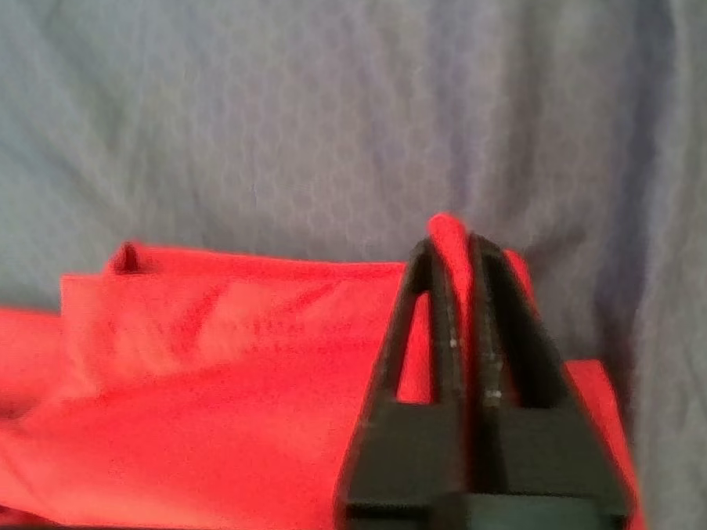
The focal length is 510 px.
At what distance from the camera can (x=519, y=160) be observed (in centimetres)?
13.5

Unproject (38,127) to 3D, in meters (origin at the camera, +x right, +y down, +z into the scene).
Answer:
(-0.111, -0.049, 0.192)

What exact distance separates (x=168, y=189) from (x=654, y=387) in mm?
160

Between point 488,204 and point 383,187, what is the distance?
0.032m

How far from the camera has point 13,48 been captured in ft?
0.630

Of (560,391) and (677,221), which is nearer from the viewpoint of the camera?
(560,391)

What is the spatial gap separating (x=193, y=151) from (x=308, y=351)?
7.8 cm

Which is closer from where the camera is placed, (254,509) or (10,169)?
(254,509)

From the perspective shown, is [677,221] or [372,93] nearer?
[677,221]

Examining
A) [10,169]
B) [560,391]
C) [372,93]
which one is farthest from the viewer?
[10,169]

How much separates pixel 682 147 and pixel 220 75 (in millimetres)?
137

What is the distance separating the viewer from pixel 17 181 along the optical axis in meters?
0.197

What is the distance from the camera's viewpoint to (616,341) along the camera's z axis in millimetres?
127

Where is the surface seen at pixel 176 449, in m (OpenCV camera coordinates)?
(-0.048, 0.050, 0.143)

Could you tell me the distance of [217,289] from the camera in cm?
15.0

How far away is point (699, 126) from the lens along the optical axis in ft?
0.398

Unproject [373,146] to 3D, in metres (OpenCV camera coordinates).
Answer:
(0.006, -0.035, 0.150)

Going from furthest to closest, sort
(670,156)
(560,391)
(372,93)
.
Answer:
(372,93) > (670,156) > (560,391)

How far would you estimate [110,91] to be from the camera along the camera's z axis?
180 mm

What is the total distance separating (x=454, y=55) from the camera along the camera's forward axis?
0.140m

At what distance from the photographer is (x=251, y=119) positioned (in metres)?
0.164

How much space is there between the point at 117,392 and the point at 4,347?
6.1 cm
